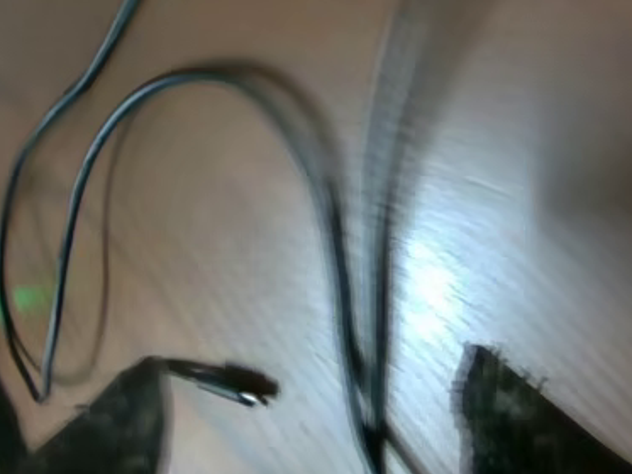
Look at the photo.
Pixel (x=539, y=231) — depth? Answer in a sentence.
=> Along the camera's viewing axis, pixel (x=539, y=231) is 13.3 centimeters out.
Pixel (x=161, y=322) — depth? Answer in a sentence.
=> Along the camera's viewing axis, pixel (x=161, y=322) is 23.3 centimeters out.
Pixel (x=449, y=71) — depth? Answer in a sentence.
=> Along the camera's viewing axis, pixel (x=449, y=71) is 13.7 centimeters out.
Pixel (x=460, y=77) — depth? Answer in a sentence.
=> Along the camera's viewing axis, pixel (x=460, y=77) is 13.6 centimeters out.
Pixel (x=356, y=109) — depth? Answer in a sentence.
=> Along the camera's viewing axis, pixel (x=356, y=109) is 15.5 centimeters out.
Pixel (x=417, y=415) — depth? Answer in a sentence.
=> Along the camera's viewing axis, pixel (x=417, y=415) is 16.5 centimeters out.
